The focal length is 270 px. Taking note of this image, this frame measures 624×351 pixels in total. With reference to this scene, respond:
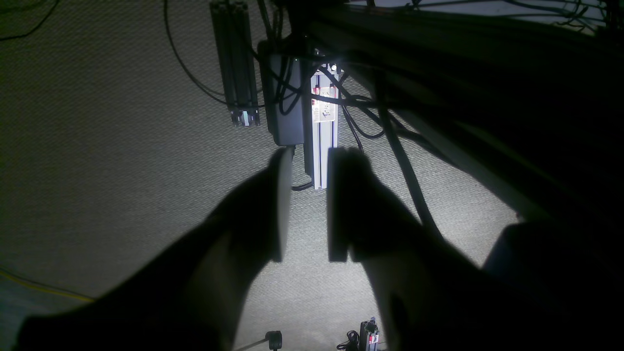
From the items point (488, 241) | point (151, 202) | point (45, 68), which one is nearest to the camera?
point (45, 68)

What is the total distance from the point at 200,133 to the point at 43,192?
1.438ft

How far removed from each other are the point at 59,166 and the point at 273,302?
775 millimetres

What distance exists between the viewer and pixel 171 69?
551mm

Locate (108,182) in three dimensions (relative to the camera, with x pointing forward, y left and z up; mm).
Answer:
(667, 528, -11)

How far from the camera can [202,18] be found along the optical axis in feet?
1.69

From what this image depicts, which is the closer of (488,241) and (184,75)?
(184,75)

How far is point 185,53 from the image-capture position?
540 millimetres

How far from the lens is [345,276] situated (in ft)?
3.25

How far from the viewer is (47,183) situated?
646 mm

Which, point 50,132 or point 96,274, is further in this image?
point 96,274

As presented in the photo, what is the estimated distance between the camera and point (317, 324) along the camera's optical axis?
3.731 ft

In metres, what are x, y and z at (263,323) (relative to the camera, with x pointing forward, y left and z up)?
(1.082, 0.220, -0.597)

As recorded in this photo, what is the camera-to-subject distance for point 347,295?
1057 millimetres

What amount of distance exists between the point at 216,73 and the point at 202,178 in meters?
0.28

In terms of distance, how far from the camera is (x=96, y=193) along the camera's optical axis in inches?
26.75

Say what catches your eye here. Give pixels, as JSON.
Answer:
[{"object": "aluminium frame leg", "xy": [321, 141]}]

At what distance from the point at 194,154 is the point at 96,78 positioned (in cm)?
24.2
